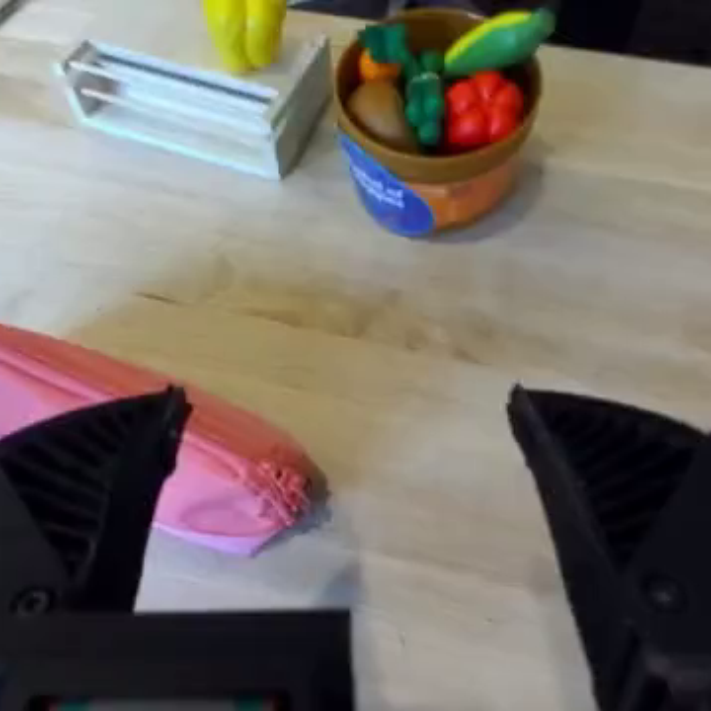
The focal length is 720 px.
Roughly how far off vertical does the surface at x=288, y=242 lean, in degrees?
90 deg.
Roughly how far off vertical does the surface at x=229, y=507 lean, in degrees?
18 deg.
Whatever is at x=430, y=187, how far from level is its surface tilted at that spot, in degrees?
84 deg.
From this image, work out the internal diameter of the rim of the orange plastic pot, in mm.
125 millimeters.
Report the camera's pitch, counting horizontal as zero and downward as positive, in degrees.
64 deg.
